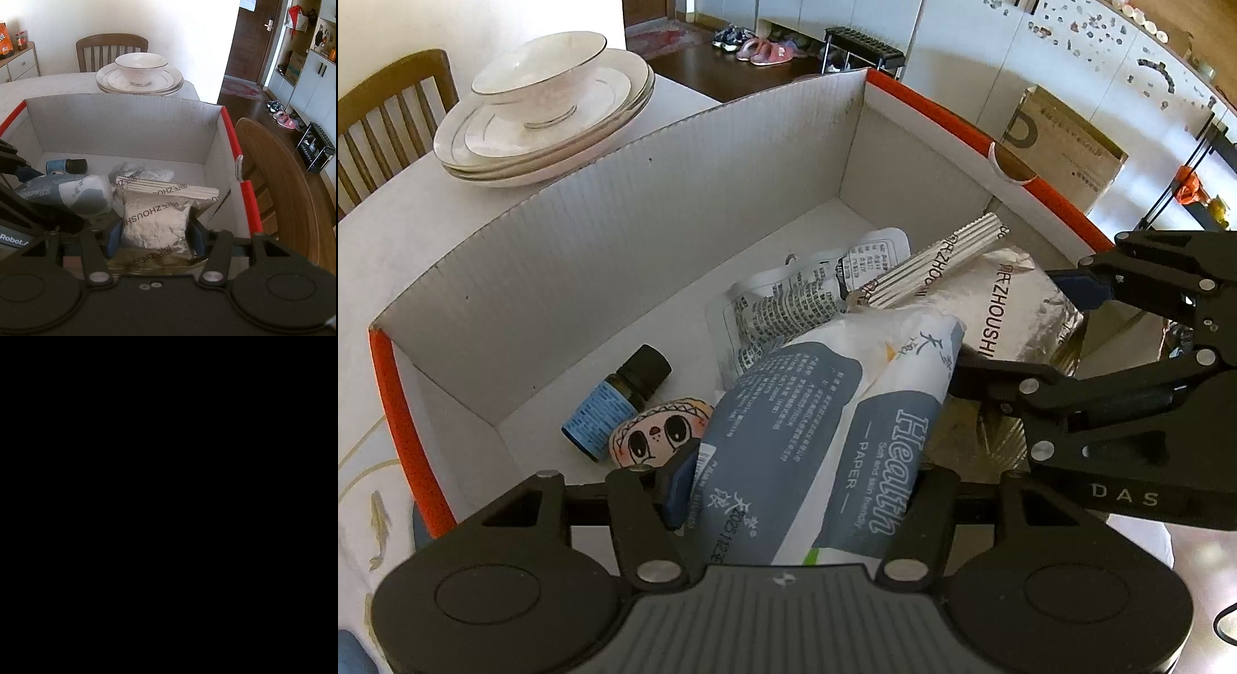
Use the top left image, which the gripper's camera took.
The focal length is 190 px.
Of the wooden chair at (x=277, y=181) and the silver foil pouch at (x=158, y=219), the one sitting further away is the wooden chair.
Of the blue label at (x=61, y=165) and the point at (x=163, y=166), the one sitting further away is the point at (x=163, y=166).
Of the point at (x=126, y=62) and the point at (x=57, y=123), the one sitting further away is the point at (x=126, y=62).
